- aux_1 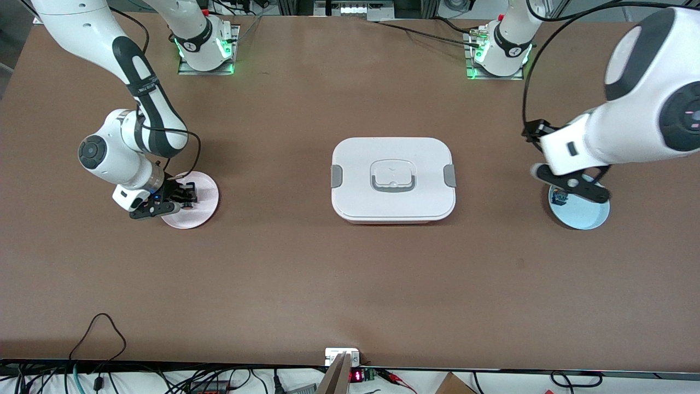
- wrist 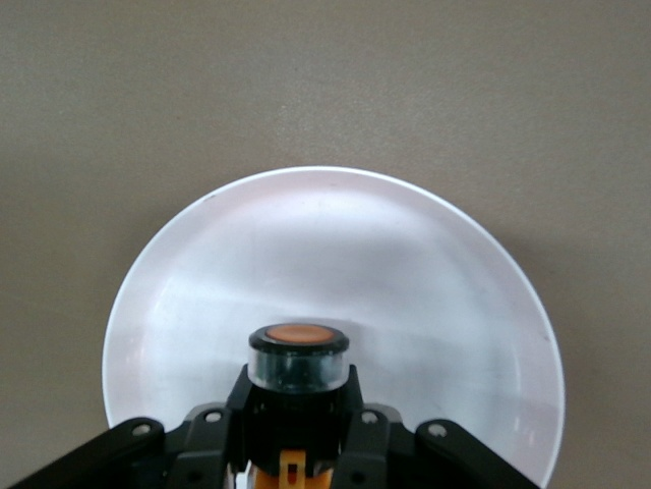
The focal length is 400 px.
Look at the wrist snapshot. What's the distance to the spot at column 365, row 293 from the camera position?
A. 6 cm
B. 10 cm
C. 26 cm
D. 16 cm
D. 16 cm
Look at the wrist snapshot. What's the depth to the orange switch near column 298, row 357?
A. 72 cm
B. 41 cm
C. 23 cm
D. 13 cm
D. 13 cm
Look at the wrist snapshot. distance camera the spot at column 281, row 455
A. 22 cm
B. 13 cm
B. 13 cm
